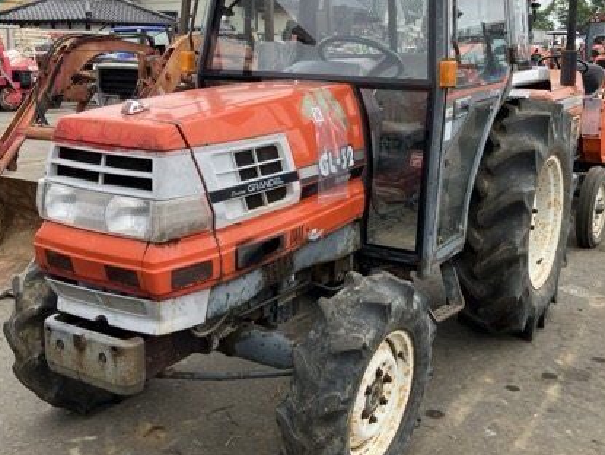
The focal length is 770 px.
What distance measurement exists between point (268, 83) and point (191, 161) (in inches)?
39.0

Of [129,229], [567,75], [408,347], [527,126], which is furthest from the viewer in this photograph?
[567,75]

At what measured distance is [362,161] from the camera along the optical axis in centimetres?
348

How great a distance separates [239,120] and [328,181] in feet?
1.80

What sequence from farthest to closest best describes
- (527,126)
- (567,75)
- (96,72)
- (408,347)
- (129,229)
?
(96,72) > (567,75) > (527,126) > (408,347) > (129,229)

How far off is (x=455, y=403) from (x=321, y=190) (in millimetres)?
1377

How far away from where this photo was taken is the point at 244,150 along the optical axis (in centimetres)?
286

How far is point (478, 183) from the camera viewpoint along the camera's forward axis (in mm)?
4013

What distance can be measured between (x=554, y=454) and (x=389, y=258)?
1107 millimetres

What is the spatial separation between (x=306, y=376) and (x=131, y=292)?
675 millimetres

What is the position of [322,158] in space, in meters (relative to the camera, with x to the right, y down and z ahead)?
(0.08, -0.29, 3.20)

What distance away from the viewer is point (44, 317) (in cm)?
323

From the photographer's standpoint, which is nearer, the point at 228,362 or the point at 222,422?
the point at 222,422

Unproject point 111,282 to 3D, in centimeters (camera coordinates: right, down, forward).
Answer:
(-66, 19, 267)

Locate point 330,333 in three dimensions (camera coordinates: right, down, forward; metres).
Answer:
(0.10, 0.38, 2.77)

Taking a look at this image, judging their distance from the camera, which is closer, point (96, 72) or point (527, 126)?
point (527, 126)

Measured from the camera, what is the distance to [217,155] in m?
2.76

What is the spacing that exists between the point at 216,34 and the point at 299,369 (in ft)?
6.24

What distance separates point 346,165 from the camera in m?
3.35

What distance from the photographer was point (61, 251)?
277 centimetres

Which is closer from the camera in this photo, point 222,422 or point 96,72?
point 222,422

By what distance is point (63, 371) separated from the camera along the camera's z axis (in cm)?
287

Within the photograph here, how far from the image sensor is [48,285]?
10.1 feet
